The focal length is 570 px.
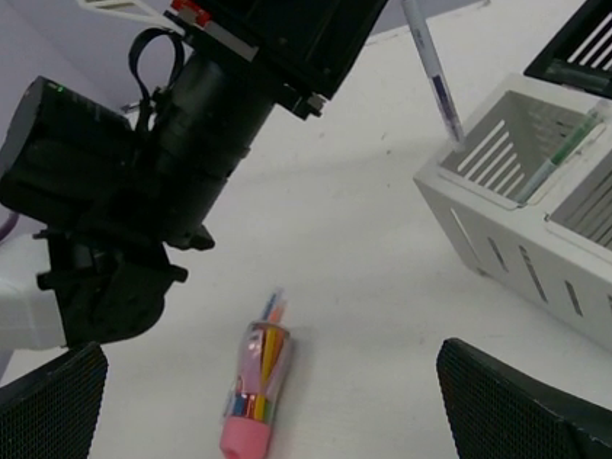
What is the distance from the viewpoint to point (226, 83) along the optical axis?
1.026 ft

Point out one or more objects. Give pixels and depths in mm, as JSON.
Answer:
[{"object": "green pen", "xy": [567, 150], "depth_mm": 385}]

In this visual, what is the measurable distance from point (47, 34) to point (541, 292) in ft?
2.992

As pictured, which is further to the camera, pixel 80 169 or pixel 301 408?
pixel 301 408

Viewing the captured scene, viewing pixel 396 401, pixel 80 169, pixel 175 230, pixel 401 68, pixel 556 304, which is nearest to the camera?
pixel 80 169

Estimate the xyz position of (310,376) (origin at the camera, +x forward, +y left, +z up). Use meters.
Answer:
(0.529, -0.004, -0.139)

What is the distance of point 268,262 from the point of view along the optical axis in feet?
2.108

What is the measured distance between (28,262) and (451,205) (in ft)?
0.915

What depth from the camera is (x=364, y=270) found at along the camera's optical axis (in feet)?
1.860

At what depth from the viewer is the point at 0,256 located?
0.329 meters

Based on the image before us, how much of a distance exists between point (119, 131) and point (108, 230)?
0.056 metres

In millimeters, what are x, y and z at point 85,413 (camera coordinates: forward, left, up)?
(128, 52, -43)

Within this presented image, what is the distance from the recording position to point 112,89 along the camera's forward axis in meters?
1.060

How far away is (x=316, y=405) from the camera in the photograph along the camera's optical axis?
50.8 cm

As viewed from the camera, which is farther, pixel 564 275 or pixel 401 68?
pixel 401 68

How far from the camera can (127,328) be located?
35.2 centimetres

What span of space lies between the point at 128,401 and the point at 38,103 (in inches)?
17.66

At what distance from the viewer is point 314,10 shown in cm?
31.3
